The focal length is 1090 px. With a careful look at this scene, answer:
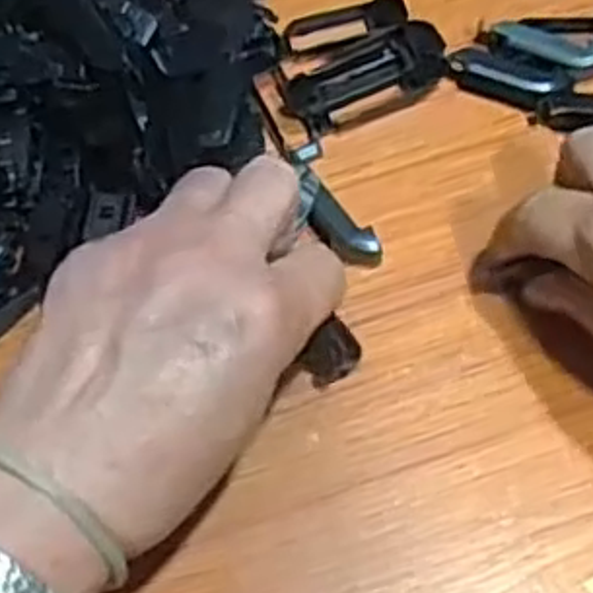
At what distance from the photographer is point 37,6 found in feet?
1.362

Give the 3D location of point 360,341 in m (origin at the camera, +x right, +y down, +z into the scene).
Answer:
(0.024, 0.017, 0.406)

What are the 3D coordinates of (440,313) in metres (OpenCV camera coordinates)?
(0.054, 0.007, 0.409)

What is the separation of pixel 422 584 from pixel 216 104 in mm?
192

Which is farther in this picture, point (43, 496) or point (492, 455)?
point (492, 455)

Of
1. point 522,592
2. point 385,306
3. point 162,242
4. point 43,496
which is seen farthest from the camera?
point 385,306

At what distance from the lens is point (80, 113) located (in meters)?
0.419

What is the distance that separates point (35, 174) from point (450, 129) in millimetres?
167

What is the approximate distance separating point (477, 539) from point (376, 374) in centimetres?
6.8

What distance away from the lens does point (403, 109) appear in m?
0.444

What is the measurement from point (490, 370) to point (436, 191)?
7.7 cm

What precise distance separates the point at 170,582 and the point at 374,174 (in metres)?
0.175

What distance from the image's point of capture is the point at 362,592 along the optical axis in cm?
37.0

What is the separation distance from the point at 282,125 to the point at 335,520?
161 millimetres

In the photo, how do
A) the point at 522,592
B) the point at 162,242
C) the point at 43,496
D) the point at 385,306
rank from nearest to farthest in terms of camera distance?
the point at 43,496, the point at 162,242, the point at 522,592, the point at 385,306

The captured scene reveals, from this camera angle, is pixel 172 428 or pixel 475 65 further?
pixel 475 65

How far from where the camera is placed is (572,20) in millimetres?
449

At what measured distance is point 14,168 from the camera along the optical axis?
40.9cm

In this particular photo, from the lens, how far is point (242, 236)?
33.0 centimetres

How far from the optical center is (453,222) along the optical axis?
0.425m

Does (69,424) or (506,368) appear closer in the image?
(69,424)

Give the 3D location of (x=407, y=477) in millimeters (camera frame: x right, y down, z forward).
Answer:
(39, 63, 385)

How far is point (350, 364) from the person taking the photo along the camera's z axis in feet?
1.306
